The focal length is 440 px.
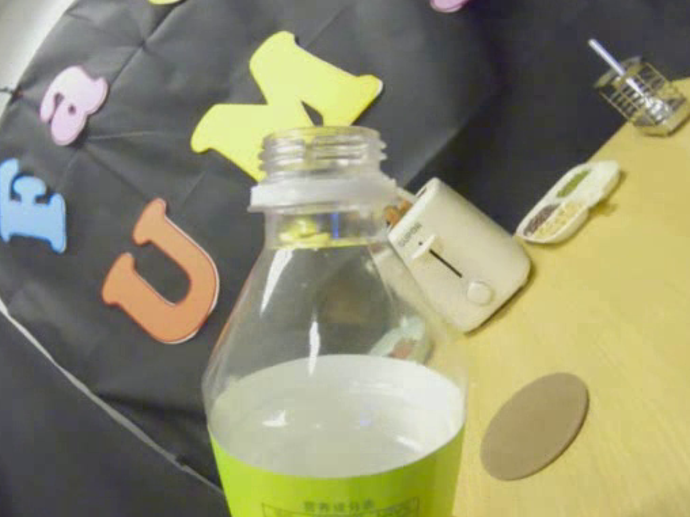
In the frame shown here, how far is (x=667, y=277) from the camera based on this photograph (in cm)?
28.6

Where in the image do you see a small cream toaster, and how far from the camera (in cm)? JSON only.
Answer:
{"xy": [461, 251], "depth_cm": 48.8}

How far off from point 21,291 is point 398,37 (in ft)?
3.976

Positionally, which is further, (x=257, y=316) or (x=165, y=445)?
(x=165, y=445)

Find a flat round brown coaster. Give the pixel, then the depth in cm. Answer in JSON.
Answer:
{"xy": [535, 426], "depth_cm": 27.7}

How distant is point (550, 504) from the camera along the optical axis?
19.3cm

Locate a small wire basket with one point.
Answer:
(644, 94)

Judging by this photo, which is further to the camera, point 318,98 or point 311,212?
point 318,98

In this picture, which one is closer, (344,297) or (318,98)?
(344,297)

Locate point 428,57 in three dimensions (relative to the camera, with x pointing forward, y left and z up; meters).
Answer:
(0.689, -0.141, 0.419)

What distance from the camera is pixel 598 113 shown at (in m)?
0.649

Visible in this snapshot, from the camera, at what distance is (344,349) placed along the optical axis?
8.5cm

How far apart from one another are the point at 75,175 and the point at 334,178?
1089 mm

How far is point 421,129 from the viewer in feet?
2.391

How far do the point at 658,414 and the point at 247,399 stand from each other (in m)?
0.232

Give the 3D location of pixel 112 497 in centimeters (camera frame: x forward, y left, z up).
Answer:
(79.2, 58.0, -62.6)

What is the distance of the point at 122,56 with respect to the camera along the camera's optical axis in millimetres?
827

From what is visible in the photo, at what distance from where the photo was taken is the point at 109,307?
97.7 centimetres

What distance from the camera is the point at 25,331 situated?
1.006 meters

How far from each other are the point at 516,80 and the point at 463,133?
6.21 inches
